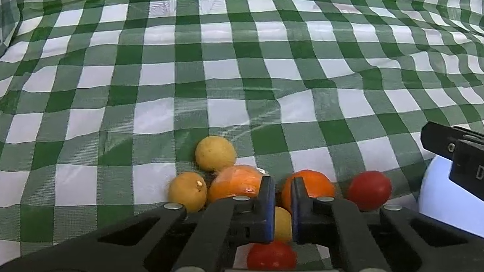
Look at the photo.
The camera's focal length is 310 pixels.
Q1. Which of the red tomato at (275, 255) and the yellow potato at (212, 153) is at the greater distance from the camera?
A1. The yellow potato

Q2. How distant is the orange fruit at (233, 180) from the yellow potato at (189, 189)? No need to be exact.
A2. 0.03 metres

